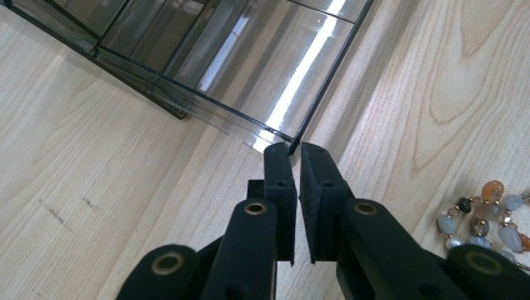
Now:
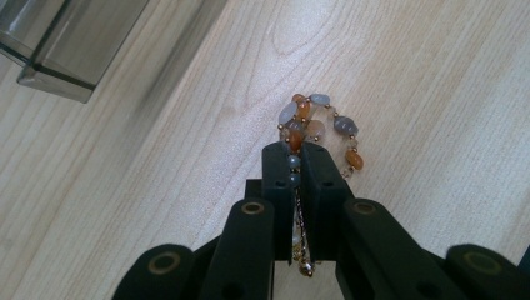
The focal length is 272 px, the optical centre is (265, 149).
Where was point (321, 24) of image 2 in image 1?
[474, 95]
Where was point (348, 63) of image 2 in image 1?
[508, 127]
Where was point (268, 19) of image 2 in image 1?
[423, 94]
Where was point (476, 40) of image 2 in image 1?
out of view
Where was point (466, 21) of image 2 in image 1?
out of view
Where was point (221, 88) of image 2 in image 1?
[389, 153]
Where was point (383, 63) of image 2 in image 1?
out of view
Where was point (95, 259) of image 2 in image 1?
out of view
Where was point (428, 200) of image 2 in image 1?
out of view
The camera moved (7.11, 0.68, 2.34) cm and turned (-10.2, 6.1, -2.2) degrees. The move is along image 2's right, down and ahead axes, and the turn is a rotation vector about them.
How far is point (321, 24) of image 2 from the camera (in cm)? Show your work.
Same point in image 1: (474, 95)
Lens distortion: small
Without the rotation = (474, 95) rotated by (10.2, -6.1, 2.2) degrees = (442, 56)
Parallax in x = 442 - 321 = 121 px
Pixels from centre = 442 - 265 = 177 px
Depth = (focal length * move right - pixels from centre * move ahead) / parallax = (272 * 7.11 - 177 * 2.34) / 121 = (1933.92 - 414.18) / 121 = 1519.74 / 121 = 12.6 cm
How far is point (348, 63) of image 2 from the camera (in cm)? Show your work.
Same point in image 1: (508, 127)
Lens distortion: small
Without the rotation = (508, 127) rotated by (10.2, -6.1, 2.2) degrees = (467, 89)
Parallax in x = 467 - 348 = 119 px
Pixels from centre = 467 - 265 = 202 px
Depth = (focal length * move right - pixels from centre * move ahead) / parallax = (272 * 7.11 - 202 * 2.34) / 119 = (1933.92 - 472.68) / 119 = 1461.24 / 119 = 12.3 cm
